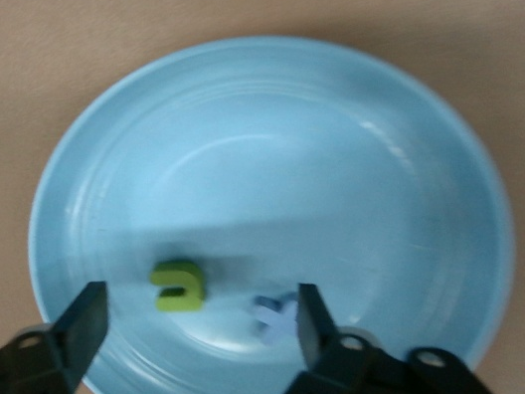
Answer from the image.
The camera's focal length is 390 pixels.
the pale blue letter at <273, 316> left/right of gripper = right
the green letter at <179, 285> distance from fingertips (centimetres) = 2.0
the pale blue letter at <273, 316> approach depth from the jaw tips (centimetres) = 1.7
